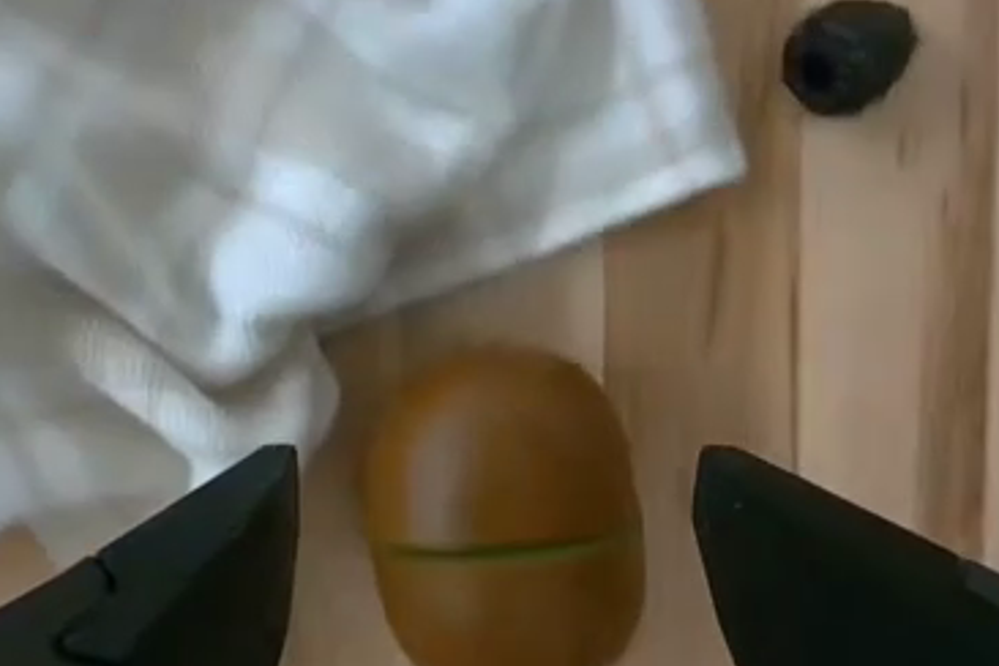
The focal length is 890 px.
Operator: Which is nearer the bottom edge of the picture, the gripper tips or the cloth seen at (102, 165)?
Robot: The gripper tips
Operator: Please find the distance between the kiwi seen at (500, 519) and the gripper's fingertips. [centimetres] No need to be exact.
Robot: 4 cm
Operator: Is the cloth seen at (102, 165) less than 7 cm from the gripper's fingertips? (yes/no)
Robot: No
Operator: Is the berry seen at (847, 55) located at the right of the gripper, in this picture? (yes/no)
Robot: Yes
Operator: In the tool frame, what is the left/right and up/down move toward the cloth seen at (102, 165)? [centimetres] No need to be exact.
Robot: Left 7 cm, then up 3 cm
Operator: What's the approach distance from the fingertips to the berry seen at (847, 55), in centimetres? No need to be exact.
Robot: 9 cm
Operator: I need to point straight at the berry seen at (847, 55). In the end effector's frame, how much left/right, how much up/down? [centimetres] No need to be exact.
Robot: Right 7 cm, then up 5 cm
